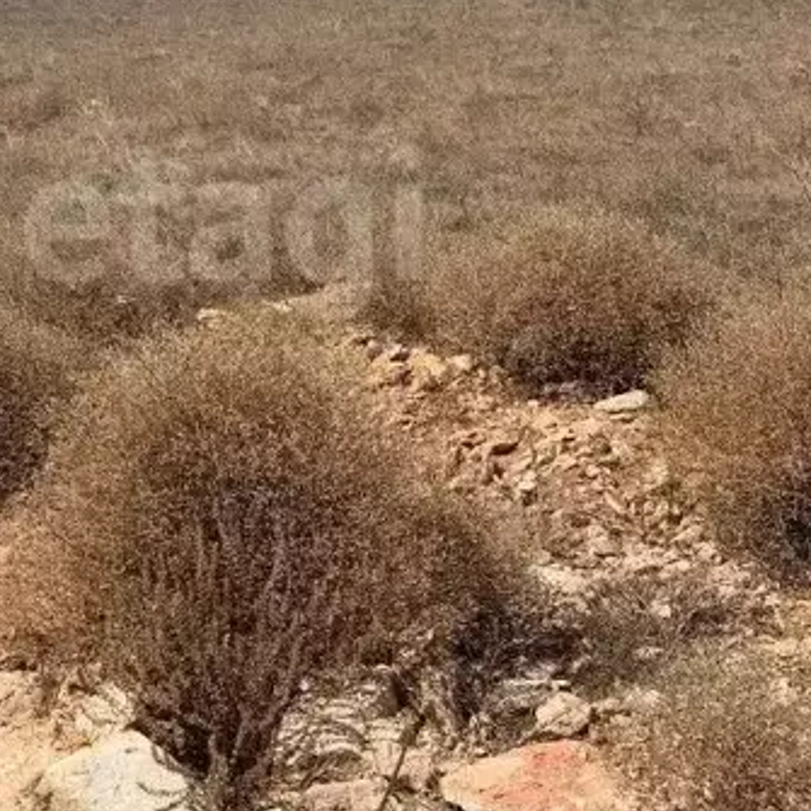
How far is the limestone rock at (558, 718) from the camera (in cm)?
310.5
